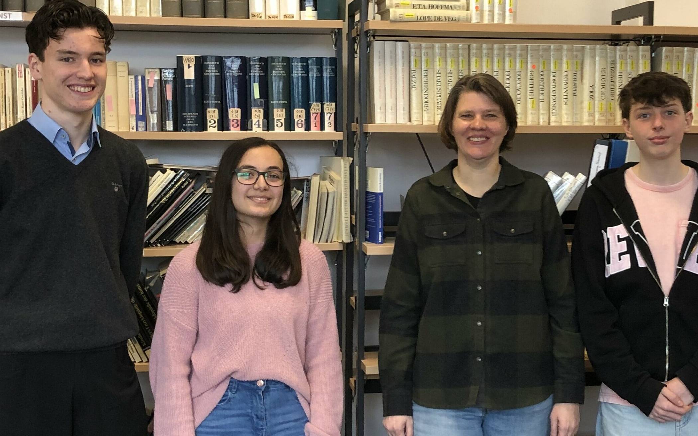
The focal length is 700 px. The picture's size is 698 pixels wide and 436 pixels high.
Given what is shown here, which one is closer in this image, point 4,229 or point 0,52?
point 4,229

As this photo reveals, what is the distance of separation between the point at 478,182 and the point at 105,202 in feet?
2.97

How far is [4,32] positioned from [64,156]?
126cm

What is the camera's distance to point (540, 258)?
1.73m

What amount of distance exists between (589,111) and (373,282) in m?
1.05

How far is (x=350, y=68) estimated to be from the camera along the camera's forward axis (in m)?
2.50

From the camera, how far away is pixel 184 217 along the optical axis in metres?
2.42

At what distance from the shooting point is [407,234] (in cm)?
177

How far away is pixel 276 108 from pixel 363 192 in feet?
1.38

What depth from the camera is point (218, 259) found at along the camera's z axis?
159cm

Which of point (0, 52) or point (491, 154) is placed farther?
point (0, 52)

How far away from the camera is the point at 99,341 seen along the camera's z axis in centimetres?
154

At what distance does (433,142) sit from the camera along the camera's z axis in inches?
109

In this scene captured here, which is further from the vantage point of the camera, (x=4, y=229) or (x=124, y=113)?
(x=124, y=113)

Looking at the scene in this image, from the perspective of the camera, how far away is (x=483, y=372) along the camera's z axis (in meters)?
1.70

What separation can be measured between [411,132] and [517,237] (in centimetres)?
75

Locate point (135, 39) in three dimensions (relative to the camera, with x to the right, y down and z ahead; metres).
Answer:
(-0.80, -0.67, 2.60)

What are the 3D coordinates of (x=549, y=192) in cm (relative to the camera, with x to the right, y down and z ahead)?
(52, -7, 179)

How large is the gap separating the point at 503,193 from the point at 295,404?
2.37ft

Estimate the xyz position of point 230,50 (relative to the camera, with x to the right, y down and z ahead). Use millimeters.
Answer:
(-449, -633, 2639)

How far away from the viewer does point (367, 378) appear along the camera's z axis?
2.53 m
